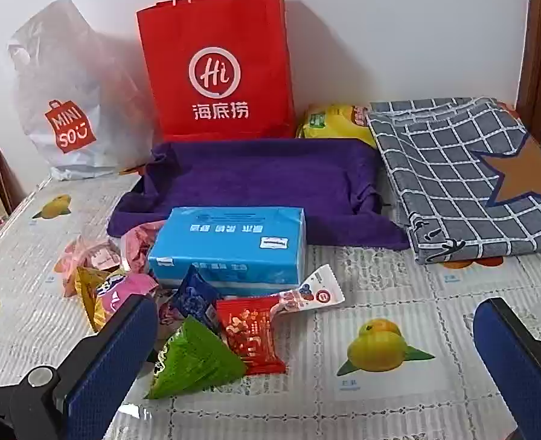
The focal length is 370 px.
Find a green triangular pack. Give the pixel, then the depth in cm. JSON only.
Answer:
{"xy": [194, 361], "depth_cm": 28.3}

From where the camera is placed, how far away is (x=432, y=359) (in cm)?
29.4

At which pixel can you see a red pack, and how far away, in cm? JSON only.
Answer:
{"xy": [251, 334], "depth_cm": 31.1}

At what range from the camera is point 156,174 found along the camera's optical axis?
56.4 cm

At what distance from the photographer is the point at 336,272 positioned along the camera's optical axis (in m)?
0.400

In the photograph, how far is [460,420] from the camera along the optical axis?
242 millimetres

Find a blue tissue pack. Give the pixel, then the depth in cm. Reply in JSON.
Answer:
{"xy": [230, 246], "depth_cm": 36.6}

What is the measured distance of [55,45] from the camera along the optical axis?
0.465 metres

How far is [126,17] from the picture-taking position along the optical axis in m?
0.588

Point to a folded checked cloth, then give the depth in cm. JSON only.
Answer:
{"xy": [471, 174], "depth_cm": 47.3}

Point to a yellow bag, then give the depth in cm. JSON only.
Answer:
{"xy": [336, 122], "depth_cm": 60.2}

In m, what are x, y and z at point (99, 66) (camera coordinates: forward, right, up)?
(0.535, -0.291, 0.246)

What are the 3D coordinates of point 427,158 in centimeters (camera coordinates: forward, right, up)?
(50.9, 23.1, 9.0)

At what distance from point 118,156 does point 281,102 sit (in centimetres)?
30.3

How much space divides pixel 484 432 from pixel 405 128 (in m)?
0.473

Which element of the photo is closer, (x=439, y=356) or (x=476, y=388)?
(x=476, y=388)

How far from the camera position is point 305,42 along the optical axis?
601mm

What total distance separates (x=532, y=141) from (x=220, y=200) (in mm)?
492

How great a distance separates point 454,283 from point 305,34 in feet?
1.572

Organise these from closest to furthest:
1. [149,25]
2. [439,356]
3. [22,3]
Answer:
[439,356] < [149,25] < [22,3]

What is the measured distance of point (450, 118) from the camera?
55.2 cm

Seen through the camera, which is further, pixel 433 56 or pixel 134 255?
pixel 433 56

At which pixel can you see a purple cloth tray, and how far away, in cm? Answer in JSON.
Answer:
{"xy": [260, 174], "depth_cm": 57.1}
